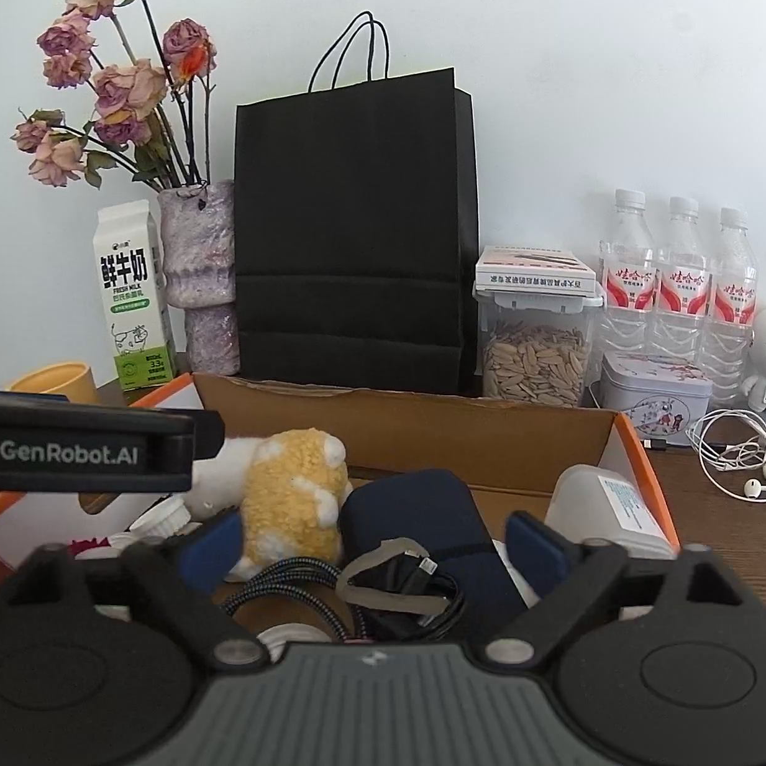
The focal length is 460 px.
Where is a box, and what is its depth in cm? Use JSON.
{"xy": [128, 259], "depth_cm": 47.2}
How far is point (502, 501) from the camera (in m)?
0.307
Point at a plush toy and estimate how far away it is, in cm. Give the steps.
Position in the image: (297, 486)
Edges: (243, 499), (339, 512)
Size in pixels = √((339 - 243)² + (512 - 499)²) = 97 px
Physical size ≈ 5.2 cm
Depth = focal length · physical size / size in pixels = 460 · 5.2 / 97 = 24.7 cm
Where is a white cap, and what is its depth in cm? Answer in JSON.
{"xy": [169, 515], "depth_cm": 25.8}
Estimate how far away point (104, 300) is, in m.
0.480
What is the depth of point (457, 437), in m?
0.309
